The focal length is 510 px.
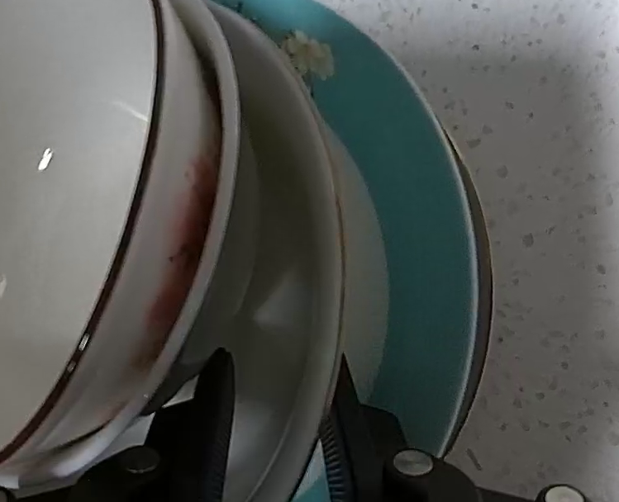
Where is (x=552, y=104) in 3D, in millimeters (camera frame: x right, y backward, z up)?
(76, -139, 44)

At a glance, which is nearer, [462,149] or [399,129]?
[399,129]

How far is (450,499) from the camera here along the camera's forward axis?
2.77 inches

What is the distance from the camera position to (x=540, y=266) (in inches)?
5.27

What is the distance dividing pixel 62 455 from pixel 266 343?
45mm

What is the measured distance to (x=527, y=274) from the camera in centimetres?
13.5

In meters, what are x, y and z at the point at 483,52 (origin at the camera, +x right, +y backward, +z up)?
(0.058, -0.149, 0.064)

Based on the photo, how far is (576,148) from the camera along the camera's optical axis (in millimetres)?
134

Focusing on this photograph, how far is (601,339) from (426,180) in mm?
71

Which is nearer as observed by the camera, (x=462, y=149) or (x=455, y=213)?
(x=455, y=213)

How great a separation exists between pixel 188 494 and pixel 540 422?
0.100 m

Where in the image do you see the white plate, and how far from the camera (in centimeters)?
[303, 243], 9.5 centimeters

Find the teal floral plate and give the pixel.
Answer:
[427, 202]

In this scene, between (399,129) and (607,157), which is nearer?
(399,129)

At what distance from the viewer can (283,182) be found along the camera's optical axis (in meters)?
0.096

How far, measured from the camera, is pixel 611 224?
12.8cm

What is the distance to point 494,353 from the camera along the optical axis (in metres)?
0.134

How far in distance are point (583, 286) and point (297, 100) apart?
95mm

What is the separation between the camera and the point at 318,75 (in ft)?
0.391
